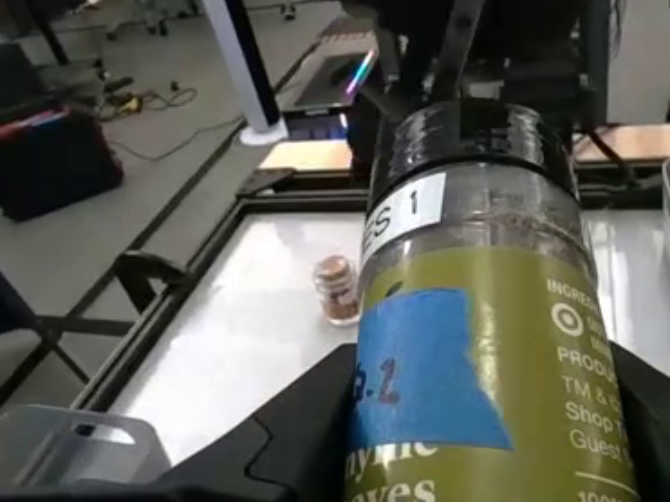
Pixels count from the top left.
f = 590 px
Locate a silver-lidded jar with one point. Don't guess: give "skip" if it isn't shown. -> skip
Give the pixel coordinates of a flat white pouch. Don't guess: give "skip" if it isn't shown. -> skip
